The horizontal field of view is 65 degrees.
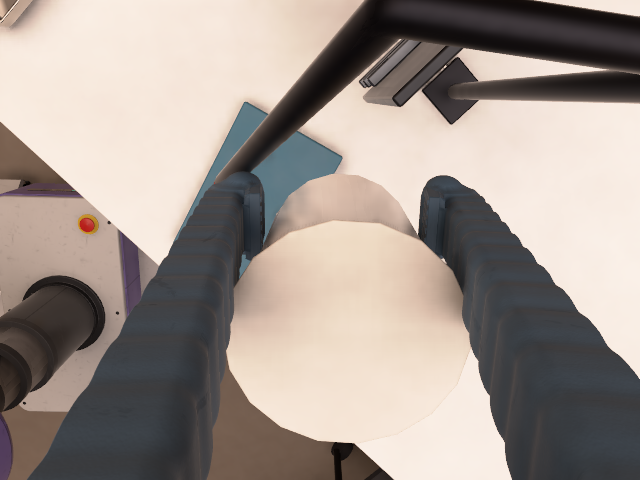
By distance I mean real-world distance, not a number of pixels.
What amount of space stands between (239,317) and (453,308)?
0.274 feet

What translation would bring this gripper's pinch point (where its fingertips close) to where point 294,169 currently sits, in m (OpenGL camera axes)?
(-0.041, 0.062, -0.243)

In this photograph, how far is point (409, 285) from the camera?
0.632ft

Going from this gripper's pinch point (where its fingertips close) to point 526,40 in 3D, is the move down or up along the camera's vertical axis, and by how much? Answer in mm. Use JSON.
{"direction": "up", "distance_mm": 36}

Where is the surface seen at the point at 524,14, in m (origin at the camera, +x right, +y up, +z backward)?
(0.051, 0.056, -0.126)

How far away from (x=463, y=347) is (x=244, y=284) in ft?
0.29

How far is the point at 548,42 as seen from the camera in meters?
0.13

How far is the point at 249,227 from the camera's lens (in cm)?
27.0

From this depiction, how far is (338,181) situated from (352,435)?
137mm

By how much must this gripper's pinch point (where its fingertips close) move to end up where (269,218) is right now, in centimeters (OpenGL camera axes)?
(-6.9, 0.9, -25.8)

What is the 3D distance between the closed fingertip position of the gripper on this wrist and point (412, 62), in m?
0.13

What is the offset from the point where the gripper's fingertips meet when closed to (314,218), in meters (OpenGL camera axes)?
(-0.016, -0.006, 0.087)

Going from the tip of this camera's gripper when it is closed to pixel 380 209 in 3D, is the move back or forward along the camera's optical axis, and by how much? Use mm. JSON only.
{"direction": "back", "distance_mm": 66}

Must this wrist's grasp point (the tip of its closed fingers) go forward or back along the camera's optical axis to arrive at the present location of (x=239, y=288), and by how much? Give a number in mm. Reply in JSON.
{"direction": "back", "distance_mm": 108}

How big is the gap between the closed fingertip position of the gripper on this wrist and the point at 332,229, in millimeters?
117

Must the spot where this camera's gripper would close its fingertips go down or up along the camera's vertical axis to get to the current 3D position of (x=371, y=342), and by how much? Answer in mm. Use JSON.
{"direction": "down", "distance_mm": 56}

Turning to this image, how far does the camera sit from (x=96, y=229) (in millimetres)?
1157

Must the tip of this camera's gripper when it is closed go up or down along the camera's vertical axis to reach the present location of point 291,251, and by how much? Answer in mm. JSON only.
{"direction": "down", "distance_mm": 19}

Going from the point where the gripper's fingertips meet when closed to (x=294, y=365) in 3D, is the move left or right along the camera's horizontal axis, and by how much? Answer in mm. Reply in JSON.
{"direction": "left", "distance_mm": 24}

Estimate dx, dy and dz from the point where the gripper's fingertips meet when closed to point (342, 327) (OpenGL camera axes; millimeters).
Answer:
(-4, -49, 104)
